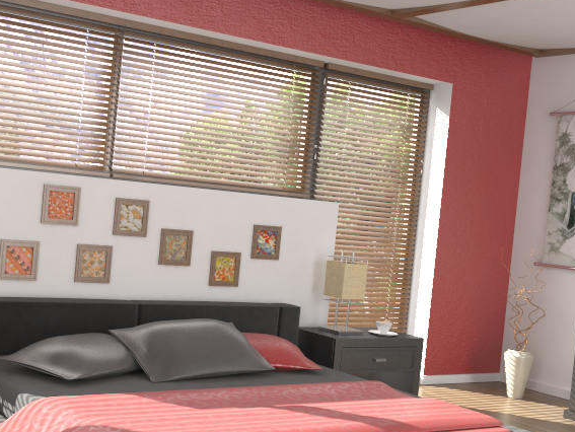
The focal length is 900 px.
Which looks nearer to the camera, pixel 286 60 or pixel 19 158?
pixel 19 158

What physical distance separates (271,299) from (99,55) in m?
1.74

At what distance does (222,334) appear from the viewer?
4.32m

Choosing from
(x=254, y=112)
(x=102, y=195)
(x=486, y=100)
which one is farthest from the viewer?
(x=486, y=100)

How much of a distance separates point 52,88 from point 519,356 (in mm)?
3507

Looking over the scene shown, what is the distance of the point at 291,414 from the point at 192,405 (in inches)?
15.4

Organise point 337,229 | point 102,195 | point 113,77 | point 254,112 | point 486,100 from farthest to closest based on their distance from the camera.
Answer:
point 486,100
point 337,229
point 254,112
point 113,77
point 102,195

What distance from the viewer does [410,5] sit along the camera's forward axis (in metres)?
5.32

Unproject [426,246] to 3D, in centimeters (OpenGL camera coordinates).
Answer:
(97, -22, -642)

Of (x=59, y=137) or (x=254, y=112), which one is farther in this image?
(x=254, y=112)

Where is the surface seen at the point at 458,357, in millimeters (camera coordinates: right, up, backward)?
(1228, -1020, -6559)

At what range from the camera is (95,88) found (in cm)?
498

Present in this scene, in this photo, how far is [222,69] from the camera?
213 inches

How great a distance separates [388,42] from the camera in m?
5.96

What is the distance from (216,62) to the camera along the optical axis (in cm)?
539

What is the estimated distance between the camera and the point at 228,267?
5.19 meters

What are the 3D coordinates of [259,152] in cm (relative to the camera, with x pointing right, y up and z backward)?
(-18, 39, -560)

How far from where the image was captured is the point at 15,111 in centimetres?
466

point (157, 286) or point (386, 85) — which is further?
point (386, 85)

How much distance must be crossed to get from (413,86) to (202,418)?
3817 millimetres

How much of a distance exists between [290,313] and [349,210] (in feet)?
3.65

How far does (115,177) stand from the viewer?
5.06 metres

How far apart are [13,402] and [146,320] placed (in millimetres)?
1245
